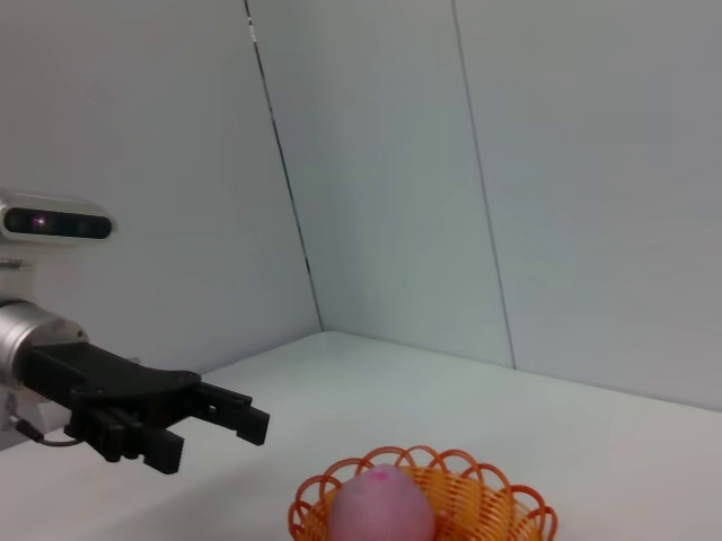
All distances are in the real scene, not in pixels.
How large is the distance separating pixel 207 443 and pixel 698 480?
468 mm

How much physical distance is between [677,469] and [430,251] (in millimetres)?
380

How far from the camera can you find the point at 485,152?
0.680 meters

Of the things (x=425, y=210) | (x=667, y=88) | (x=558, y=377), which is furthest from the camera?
(x=425, y=210)

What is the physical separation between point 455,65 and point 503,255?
0.196m

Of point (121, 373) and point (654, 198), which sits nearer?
point (121, 373)

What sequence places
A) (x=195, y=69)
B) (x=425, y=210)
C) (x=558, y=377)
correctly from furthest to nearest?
1. (x=195, y=69)
2. (x=425, y=210)
3. (x=558, y=377)

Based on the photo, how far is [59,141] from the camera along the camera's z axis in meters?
0.870

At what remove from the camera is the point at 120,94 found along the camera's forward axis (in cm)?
90.5

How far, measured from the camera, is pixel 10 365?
1.439ft

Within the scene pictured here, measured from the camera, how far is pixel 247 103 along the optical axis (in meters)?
1.002

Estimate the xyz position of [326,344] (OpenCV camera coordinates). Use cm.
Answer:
(-6.1, 10.6, 99.5)

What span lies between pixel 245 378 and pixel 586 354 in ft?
1.515

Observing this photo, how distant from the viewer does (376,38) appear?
0.771 meters

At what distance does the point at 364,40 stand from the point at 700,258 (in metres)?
0.447

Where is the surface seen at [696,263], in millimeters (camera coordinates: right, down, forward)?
(253, -7, 531)

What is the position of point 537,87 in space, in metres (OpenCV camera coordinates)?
(0.149, -0.163, 0.604)

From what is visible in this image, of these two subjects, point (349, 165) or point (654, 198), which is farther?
point (349, 165)

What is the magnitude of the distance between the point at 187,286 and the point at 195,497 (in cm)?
41.7

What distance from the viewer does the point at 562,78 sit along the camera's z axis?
582 millimetres

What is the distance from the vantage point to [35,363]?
43.9 centimetres

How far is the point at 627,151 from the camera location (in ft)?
1.808

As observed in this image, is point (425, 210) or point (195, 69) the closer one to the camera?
point (425, 210)
